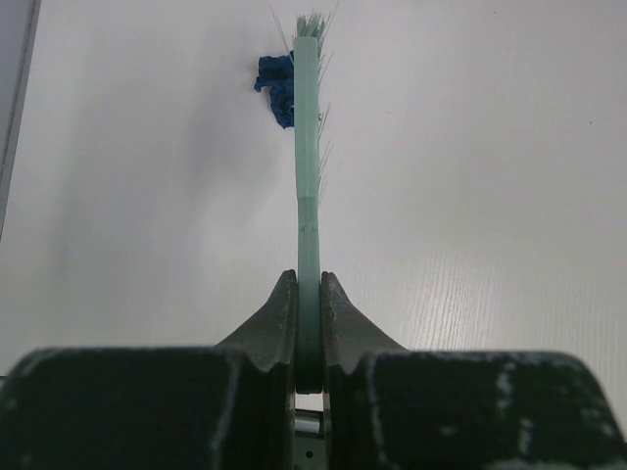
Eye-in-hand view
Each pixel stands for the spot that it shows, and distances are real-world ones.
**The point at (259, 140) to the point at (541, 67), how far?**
Around 29.0 cm

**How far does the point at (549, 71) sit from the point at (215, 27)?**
Around 33.2 cm

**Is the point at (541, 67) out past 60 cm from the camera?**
No

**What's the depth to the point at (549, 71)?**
Around 37.8 cm

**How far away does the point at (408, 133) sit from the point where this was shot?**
Around 36.9 cm

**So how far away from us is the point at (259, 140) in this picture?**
Around 36.4 cm

